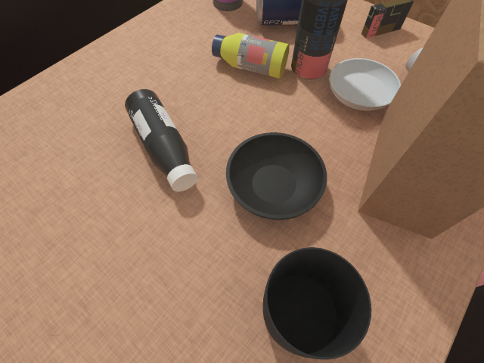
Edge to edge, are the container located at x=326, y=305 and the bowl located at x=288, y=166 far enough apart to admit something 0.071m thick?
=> No
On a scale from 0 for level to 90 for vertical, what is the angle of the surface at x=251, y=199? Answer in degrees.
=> 29°
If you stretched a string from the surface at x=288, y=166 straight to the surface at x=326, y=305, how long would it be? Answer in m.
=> 0.155m
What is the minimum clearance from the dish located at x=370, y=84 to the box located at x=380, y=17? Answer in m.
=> 0.077m
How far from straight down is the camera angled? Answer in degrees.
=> 30°
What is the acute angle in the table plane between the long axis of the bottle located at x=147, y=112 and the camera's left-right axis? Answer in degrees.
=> 61°
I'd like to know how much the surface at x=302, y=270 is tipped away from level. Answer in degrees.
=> 86°
